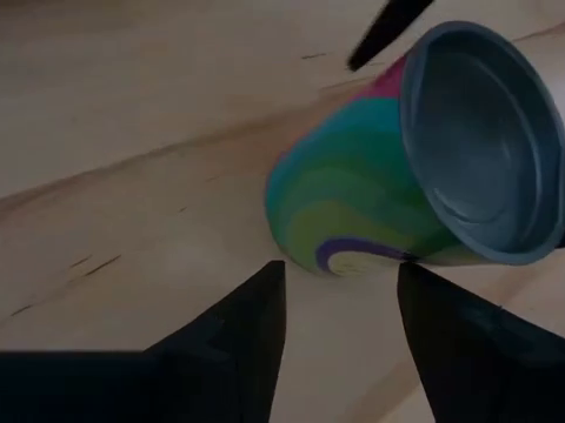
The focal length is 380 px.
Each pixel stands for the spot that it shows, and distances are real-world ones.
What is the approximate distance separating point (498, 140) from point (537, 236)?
3.0 cm

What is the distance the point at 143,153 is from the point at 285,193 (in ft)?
0.175

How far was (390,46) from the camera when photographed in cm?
20.0

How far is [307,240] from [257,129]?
55 millimetres

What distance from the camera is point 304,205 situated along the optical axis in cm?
12.3

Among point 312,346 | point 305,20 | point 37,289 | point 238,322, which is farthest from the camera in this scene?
point 305,20

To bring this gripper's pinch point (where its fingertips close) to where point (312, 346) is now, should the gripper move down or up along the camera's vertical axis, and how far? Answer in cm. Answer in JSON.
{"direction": "down", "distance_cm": 3.4}

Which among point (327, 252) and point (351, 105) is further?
point (327, 252)

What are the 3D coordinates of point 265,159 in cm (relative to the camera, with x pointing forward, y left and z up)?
(15.9, 0.7, 2.2)

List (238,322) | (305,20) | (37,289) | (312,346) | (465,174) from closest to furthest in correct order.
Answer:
1. (238,322)
2. (465,174)
3. (37,289)
4. (312,346)
5. (305,20)

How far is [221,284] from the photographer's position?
0.143 meters

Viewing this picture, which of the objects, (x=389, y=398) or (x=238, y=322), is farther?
(x=389, y=398)

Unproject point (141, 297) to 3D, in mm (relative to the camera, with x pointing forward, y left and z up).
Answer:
(132, 47, -29)

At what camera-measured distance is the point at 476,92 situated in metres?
0.105

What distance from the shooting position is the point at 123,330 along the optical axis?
0.128 m

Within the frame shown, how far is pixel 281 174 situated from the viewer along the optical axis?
0.138 metres

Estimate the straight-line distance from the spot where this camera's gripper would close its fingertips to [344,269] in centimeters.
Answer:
2.8

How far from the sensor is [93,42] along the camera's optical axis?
141mm

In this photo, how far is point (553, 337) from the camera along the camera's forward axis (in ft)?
0.199

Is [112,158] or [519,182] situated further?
[112,158]

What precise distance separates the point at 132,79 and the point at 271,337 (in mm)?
110

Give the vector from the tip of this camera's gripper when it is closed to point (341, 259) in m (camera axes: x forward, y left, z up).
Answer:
(0.018, -0.001, 0.004)

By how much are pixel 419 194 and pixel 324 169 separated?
0.033 m

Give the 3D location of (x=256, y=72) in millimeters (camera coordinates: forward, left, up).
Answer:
(164, 11, 60)

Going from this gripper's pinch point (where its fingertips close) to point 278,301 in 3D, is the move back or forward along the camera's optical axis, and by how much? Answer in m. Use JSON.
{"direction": "back", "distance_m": 0.020}

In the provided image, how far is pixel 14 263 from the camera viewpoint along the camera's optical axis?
0.120 m

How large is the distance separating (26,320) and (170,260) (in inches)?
1.74
